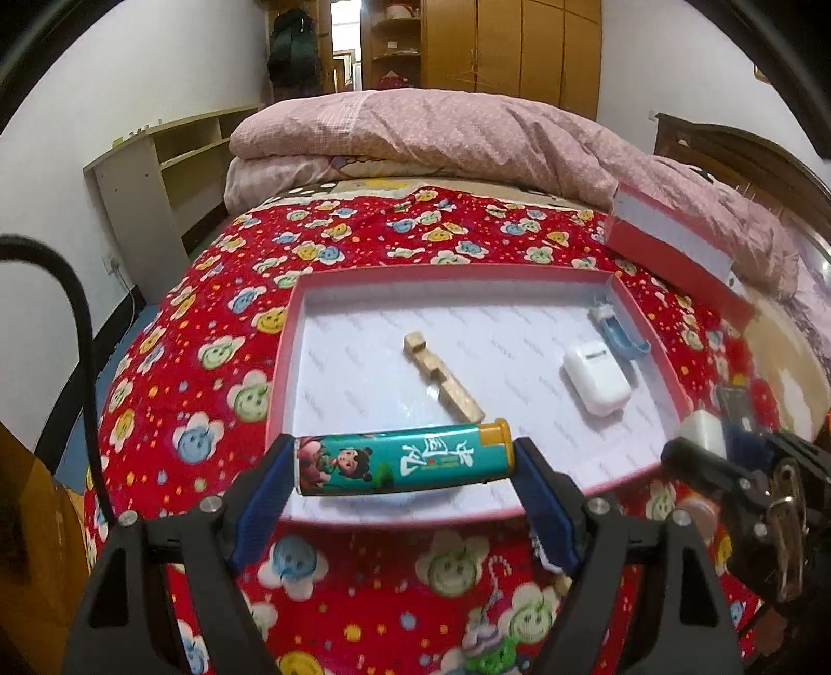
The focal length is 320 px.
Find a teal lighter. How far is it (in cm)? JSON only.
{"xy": [403, 462], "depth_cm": 10.5}
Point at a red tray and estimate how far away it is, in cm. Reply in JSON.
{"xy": [283, 364], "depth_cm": 18.7}
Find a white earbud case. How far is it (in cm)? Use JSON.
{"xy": [598, 379], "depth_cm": 18.8}
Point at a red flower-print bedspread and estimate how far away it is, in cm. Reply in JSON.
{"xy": [364, 229], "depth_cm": 36.7}
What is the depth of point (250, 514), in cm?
7.1
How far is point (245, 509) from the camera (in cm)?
7.1
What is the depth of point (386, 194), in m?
0.477
